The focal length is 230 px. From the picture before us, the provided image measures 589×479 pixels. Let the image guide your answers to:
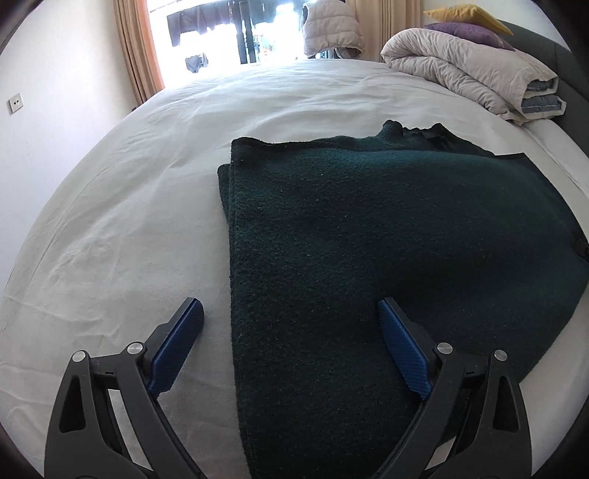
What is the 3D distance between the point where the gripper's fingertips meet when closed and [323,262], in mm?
32

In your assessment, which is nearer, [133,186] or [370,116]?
[133,186]

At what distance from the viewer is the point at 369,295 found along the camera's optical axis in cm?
10.6

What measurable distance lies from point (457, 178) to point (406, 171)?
0.05m

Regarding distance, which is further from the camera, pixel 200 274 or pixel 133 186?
pixel 133 186

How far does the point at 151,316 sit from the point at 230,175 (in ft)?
0.39

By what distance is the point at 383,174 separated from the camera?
0.16 meters

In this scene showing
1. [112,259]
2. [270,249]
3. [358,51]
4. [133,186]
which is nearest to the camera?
[270,249]

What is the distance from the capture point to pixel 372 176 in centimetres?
15.5

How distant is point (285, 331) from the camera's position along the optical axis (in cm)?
9.4

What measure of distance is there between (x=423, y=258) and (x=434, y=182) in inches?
3.01

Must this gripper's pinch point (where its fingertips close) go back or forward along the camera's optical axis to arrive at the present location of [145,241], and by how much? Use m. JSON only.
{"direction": "forward", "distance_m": 0.032}

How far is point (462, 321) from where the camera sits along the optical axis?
0.09 meters

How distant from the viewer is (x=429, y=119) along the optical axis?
1.063 feet

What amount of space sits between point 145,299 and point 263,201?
104 mm

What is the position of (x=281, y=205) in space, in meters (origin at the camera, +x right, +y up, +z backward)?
(-0.005, 0.022, -0.144)

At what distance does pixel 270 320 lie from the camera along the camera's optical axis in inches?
3.82

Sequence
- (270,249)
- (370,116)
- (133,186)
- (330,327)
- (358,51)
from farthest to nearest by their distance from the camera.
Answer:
(358,51), (370,116), (133,186), (270,249), (330,327)

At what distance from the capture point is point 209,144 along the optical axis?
0.27m

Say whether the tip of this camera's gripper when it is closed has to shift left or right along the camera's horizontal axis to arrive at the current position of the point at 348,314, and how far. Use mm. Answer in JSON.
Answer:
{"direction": "right", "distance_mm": 27}

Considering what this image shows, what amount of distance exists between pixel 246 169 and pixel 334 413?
16.8 centimetres

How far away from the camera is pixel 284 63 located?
85.8 centimetres

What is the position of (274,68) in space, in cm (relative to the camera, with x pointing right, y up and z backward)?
(-6.1, 69.4, -74.1)

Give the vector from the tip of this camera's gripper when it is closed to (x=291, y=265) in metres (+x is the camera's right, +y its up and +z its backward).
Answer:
(0.001, 0.022, 0.016)

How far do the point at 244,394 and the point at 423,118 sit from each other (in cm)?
45.4

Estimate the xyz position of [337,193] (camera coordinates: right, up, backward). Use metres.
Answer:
(0.031, 0.030, -0.147)

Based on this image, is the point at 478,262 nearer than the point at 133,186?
Yes
